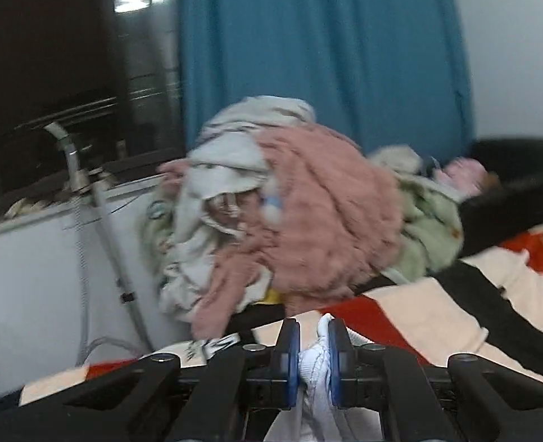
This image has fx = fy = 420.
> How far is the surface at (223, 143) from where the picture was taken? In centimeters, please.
about 126.8 centimeters
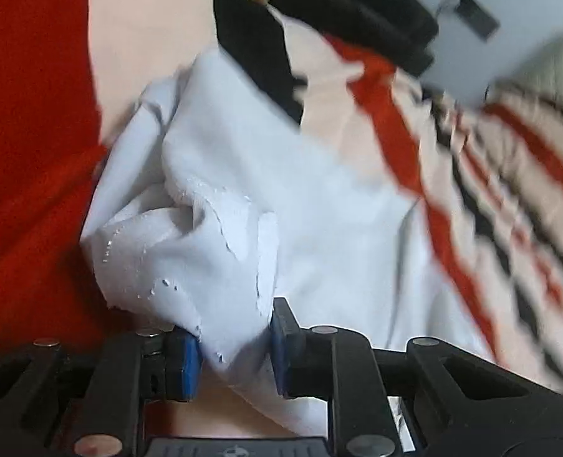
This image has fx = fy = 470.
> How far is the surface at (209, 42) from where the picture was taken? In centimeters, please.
about 36.4 centimeters
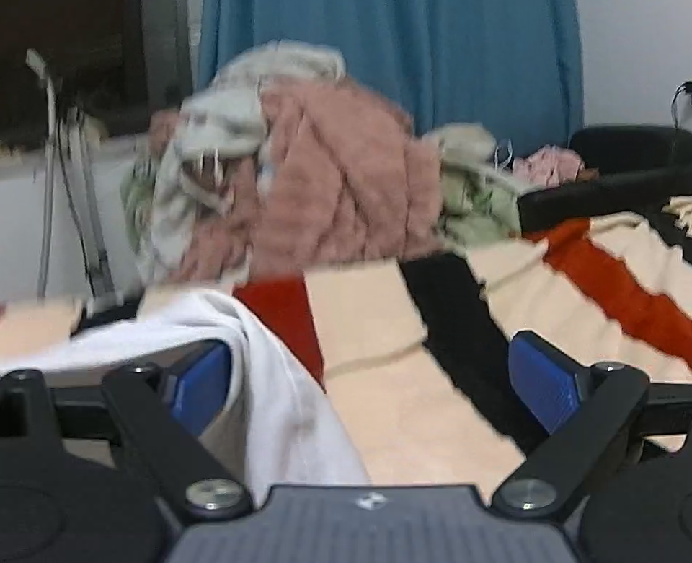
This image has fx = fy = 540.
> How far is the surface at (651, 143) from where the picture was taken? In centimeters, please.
about 141.4 centimeters
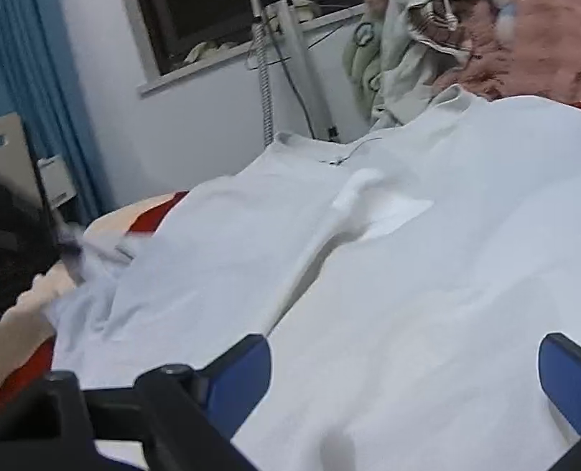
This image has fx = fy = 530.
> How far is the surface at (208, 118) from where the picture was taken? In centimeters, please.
about 173.4 centimeters
